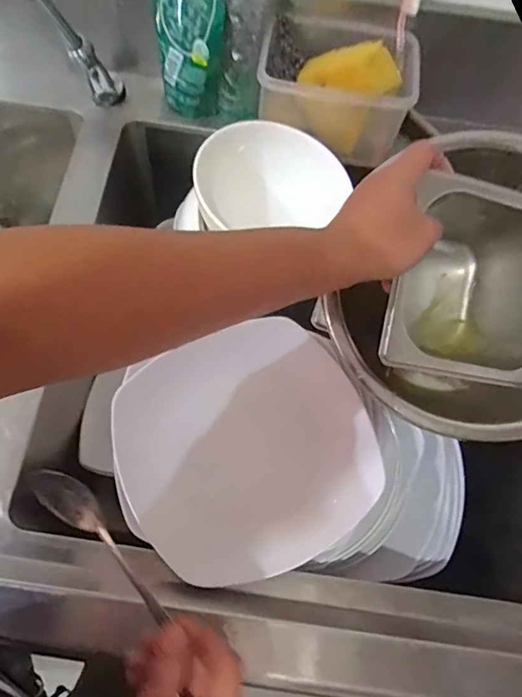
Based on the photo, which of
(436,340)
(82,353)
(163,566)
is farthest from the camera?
(436,340)

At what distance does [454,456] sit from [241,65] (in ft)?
1.645

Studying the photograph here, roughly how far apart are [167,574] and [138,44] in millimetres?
737

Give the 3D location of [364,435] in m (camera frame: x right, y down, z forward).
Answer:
(0.097, 0.083, 0.468)

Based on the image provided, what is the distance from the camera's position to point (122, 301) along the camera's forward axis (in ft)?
0.885

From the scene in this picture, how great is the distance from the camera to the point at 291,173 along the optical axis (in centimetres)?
60.5

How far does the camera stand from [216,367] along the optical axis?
505 millimetres

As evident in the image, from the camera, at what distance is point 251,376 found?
0.504 meters

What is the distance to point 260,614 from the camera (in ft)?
1.314

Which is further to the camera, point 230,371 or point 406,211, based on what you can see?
point 230,371

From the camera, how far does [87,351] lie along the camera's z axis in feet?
0.910

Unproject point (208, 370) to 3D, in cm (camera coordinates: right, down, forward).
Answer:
(-5.5, 2.3, 50.3)

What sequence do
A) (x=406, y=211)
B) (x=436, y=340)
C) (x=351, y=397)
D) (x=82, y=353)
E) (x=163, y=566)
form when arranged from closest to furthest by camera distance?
(x=82, y=353)
(x=406, y=211)
(x=163, y=566)
(x=351, y=397)
(x=436, y=340)

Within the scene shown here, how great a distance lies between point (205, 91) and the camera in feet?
2.037

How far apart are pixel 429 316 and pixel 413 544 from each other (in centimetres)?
24.1

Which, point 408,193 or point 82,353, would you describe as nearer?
point 82,353

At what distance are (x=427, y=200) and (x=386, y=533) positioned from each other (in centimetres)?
31.6

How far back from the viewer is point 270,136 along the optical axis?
0.568m

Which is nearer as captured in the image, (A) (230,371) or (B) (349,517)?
(B) (349,517)

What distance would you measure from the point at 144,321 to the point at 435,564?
1.357ft

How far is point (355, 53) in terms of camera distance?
0.540 metres

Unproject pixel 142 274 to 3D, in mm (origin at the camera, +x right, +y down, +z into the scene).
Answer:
(-65, -40, 269)

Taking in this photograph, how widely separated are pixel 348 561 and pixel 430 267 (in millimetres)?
318
